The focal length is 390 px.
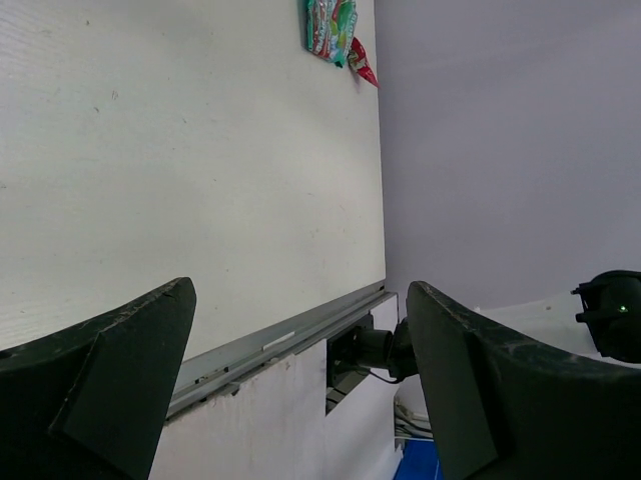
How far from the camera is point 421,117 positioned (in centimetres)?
86.1

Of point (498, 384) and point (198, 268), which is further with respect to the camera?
point (198, 268)

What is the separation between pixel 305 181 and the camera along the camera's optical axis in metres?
0.53

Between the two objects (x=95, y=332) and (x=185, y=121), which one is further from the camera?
(x=185, y=121)

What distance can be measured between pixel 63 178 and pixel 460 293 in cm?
78.2

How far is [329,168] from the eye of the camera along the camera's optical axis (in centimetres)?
59.5

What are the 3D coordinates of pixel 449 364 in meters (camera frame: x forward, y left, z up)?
(0.102, -0.036, -0.032)

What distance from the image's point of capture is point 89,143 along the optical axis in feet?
0.83

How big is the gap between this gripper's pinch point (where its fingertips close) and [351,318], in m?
0.52

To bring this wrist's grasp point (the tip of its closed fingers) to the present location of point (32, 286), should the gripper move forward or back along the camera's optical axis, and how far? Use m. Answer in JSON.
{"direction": "forward", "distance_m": 0.071}

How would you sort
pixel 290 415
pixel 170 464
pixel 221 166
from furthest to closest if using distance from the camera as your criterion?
pixel 290 415 > pixel 221 166 > pixel 170 464

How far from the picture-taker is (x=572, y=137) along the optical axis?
74.2 centimetres

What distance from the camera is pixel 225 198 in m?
0.38

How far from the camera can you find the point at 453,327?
0.324 feet

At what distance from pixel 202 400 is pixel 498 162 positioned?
28.60 inches

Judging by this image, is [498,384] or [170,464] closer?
[498,384]

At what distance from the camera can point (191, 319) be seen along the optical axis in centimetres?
14.9

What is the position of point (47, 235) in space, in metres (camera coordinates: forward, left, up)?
(0.228, 0.156, 0.005)

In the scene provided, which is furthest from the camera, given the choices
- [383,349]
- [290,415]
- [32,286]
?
[383,349]

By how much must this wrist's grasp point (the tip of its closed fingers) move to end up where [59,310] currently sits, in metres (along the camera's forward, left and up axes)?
(0.084, 0.147, -0.023)

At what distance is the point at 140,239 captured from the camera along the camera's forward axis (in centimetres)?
28.8

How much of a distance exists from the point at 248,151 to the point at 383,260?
50.3 cm

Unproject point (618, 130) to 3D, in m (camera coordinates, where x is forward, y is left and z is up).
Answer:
(0.710, -0.558, 0.207)

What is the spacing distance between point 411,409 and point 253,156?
74.7 cm

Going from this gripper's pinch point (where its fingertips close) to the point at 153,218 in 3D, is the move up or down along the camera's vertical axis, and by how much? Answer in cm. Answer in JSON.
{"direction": "up", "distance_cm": 3.6}

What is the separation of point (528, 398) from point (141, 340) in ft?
0.30

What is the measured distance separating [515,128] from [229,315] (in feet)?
2.30
